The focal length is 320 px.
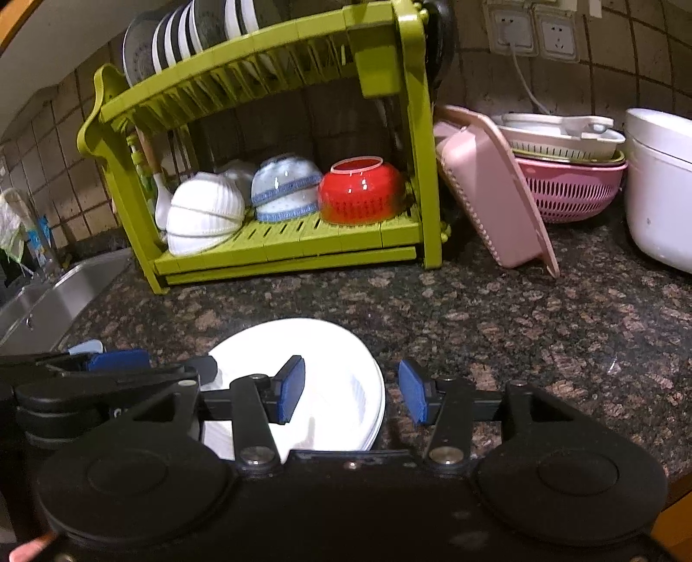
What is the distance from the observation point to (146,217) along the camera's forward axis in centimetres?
40.0

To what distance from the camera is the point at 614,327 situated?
23.7cm

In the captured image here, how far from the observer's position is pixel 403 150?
572 millimetres

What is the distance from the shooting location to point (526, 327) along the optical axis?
0.268m

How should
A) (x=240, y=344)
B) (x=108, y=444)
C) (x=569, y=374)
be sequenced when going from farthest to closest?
(x=569, y=374) → (x=240, y=344) → (x=108, y=444)

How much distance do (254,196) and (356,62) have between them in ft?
0.810

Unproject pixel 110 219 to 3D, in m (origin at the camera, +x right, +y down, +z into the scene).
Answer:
(-0.678, -0.179, 0.695)

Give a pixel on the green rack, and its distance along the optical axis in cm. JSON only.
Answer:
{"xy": [285, 250], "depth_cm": 38.5}

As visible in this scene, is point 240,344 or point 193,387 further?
point 240,344

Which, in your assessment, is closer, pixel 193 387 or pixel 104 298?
pixel 193 387

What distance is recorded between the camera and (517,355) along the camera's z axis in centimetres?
24.4

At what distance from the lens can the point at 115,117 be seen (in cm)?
30.7

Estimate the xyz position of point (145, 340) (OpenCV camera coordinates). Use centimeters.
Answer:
(-26.9, 7.2, 34.7)

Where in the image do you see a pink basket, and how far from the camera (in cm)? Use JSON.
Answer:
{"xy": [493, 190], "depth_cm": 28.8}

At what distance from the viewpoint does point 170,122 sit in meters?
0.371

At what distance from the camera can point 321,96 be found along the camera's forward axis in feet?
1.722

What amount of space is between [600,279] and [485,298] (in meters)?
0.158

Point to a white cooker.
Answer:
(657, 185)

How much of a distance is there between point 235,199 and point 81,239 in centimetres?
75.5

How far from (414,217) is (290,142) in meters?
0.342
